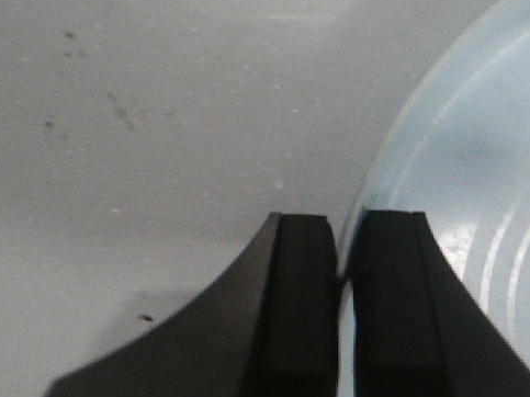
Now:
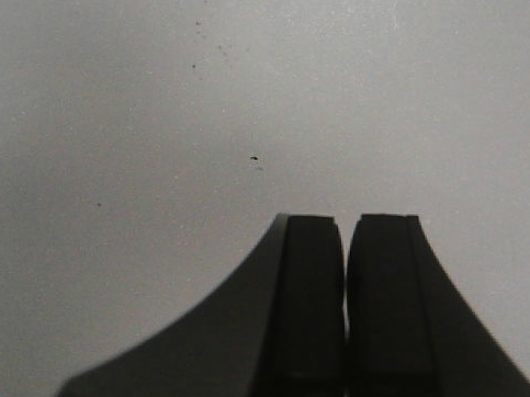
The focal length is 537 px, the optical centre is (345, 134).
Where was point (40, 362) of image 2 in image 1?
out of view
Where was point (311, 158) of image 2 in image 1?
hidden
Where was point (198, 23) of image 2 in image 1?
[57, 24]
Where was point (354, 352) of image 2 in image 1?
on the gripper
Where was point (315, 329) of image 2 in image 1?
on the gripper
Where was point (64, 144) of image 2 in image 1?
out of view
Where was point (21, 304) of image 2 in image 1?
out of view
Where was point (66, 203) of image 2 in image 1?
out of view
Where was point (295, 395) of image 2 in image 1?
on the gripper
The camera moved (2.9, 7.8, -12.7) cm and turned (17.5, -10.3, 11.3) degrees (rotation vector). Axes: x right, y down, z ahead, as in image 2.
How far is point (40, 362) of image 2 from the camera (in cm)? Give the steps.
In image 1: out of view, so can't triangulate
Depth ≈ 23.8 cm
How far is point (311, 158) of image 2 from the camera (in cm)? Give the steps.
In image 1: hidden, so can't triangulate
Depth ≈ 24.0 cm
